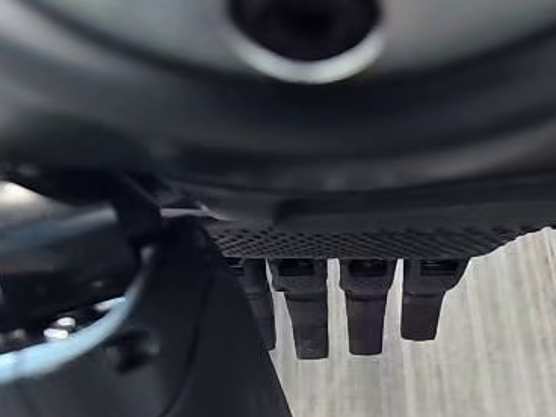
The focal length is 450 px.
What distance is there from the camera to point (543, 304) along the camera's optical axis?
573mm

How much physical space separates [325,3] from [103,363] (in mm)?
44

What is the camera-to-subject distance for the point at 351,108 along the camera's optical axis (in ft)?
0.175

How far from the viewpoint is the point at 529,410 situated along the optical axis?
53.3cm

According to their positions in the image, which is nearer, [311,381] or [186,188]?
[186,188]

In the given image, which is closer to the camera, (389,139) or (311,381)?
(389,139)

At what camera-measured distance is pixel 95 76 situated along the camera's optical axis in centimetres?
5.4

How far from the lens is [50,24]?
52 mm

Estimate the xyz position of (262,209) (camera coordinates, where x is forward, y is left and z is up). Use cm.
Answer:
(6.4, 0.2, 0.0)

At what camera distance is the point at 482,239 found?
0.263 feet

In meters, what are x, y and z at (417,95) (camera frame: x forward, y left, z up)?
(0.052, -0.016, 0.012)

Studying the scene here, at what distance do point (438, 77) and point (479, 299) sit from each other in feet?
2.155

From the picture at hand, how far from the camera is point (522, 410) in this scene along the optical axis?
538 mm

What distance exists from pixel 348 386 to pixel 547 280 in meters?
0.353

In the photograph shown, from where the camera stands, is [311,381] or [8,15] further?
[311,381]

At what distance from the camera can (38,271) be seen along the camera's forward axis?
0.188 feet

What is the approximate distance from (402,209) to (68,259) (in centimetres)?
4.3

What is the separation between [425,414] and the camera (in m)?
0.617

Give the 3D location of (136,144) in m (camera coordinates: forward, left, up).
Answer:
(0.057, 0.016, 0.007)
